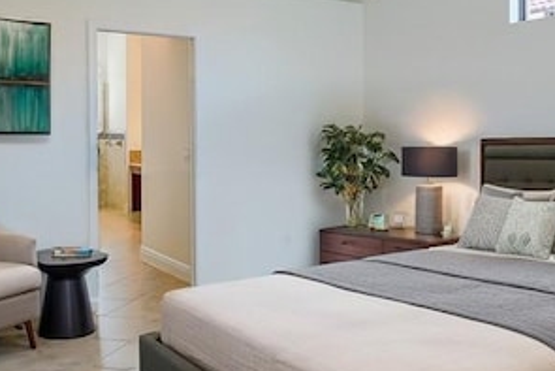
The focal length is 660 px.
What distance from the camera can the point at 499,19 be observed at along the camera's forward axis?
485 cm

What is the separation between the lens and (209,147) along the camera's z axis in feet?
18.6

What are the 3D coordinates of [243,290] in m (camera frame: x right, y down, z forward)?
(-0.14, 0.47, 3.14)

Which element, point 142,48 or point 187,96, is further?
point 142,48

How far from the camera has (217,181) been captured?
5.74 m

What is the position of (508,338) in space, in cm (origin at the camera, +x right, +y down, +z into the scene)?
(81, 53, 227)

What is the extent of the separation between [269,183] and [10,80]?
2.23 m

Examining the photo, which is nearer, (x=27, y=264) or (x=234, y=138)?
(x=27, y=264)

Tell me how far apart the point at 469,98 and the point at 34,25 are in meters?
3.33

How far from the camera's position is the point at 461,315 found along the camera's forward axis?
260 centimetres

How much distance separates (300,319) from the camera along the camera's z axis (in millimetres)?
2648

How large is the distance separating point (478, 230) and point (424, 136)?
1662mm

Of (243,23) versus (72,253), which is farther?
(243,23)

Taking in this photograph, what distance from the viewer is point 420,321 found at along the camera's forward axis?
2557 mm

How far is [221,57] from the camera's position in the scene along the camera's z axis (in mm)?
5685

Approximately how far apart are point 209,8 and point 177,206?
1.95 meters

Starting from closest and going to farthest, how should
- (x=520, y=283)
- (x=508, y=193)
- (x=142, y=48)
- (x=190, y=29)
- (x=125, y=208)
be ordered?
(x=520, y=283) → (x=508, y=193) → (x=190, y=29) → (x=142, y=48) → (x=125, y=208)

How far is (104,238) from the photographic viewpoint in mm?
8966

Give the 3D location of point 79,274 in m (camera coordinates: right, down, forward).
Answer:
(-1.31, 0.58, 4.78)

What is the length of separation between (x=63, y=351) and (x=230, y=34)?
2.77 metres

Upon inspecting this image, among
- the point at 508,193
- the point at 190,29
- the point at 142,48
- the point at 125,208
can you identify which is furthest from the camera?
the point at 125,208

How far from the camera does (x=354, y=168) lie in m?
5.88

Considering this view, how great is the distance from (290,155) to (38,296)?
244 centimetres
